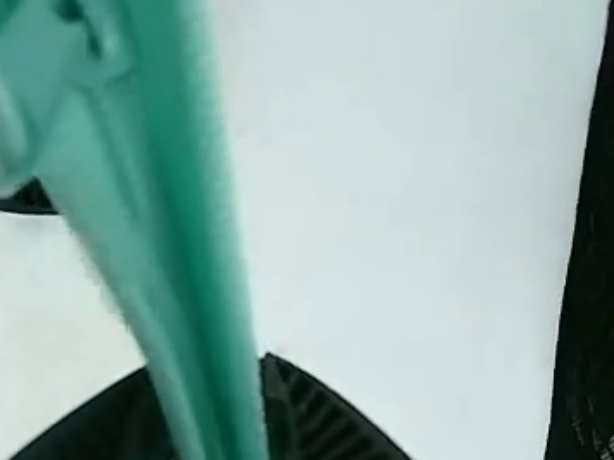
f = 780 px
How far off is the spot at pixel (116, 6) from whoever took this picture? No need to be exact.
0.10m
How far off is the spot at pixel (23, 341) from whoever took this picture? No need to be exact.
0.30m
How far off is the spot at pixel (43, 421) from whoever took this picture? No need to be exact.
0.31m
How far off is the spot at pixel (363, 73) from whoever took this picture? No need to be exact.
0.40m
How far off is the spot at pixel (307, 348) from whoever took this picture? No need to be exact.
0.39m
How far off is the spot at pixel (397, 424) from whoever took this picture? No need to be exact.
0.42m
